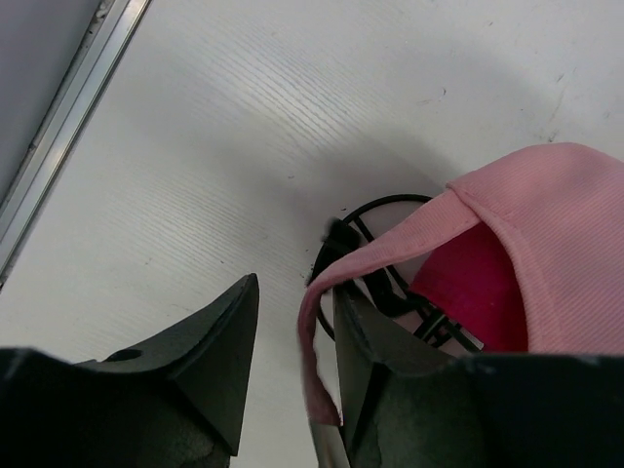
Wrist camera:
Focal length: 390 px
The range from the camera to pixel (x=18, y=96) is 26.2 cm.
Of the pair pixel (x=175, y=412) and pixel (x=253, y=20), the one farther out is pixel (x=253, y=20).
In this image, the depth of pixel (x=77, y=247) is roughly 27.6 cm.
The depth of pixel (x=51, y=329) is 29.0 cm.
